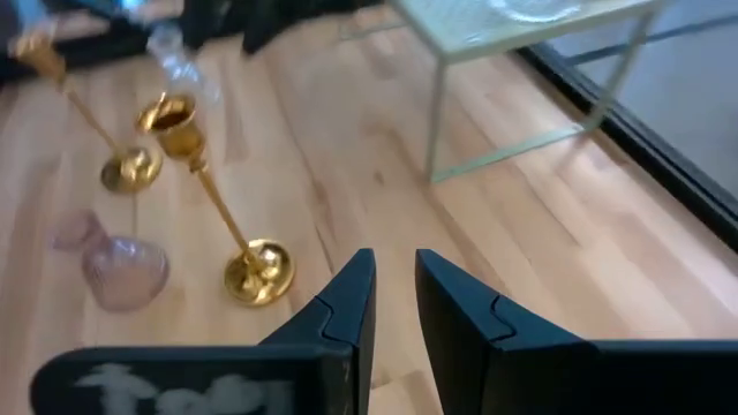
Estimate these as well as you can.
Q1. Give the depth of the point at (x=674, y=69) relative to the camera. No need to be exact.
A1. I'd estimate 1.84 m.

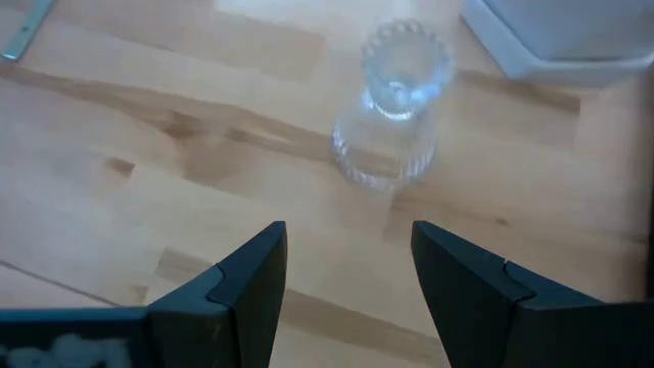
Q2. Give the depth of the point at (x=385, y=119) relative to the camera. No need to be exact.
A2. I'd estimate 0.22 m.

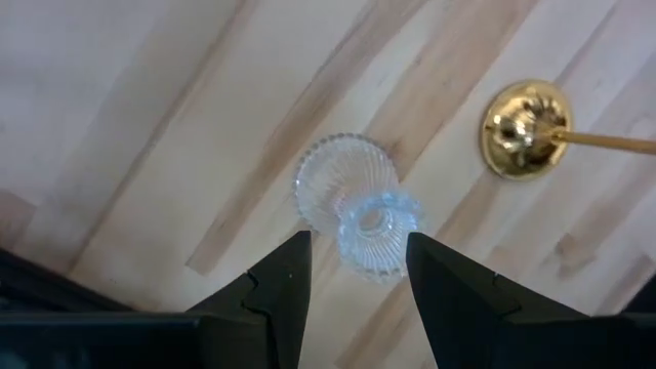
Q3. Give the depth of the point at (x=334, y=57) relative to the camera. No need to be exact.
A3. I'd estimate 0.19 m.

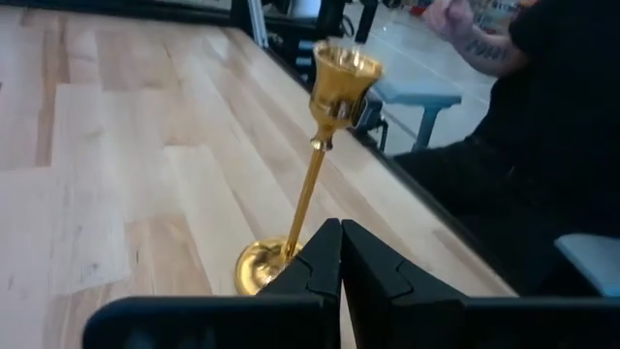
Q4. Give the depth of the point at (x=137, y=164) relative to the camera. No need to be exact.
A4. I'd estimate 0.23 m.

